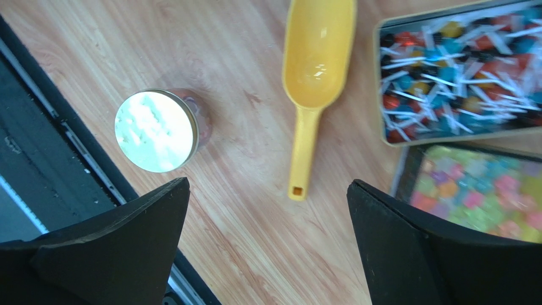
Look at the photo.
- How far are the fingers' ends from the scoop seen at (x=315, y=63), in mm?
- The scoop seen at (x=315, y=63) is located 176 mm from the end effector's fingertips.
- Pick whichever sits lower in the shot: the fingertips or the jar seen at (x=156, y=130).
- In the shot, the fingertips appear lower than the jar seen at (x=156, y=130).
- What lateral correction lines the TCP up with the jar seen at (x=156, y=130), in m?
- The sideways correction needed to align the end effector with the jar seen at (x=156, y=130) is 0.106 m left.
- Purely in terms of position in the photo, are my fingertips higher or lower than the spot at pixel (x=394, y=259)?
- In the photo, the fingertips appear higher than the spot at pixel (x=394, y=259).
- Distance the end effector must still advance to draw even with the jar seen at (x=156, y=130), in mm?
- The jar seen at (x=156, y=130) lies ahead of the gripper tips, along the gripper axis, by 99 mm.
